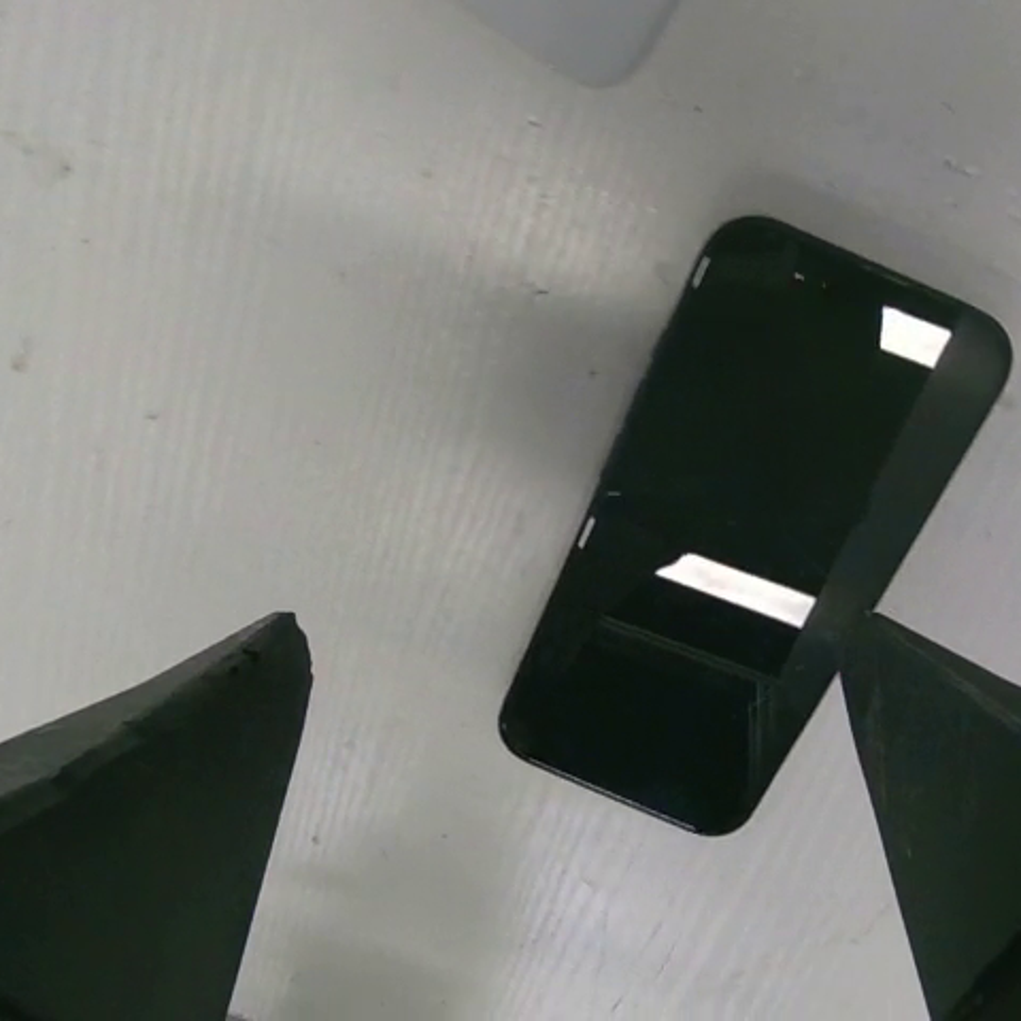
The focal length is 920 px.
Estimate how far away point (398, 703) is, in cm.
24.8
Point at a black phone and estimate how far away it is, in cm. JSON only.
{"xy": [830, 371], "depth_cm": 20.0}
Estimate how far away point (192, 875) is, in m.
0.104
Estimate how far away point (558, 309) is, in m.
0.210
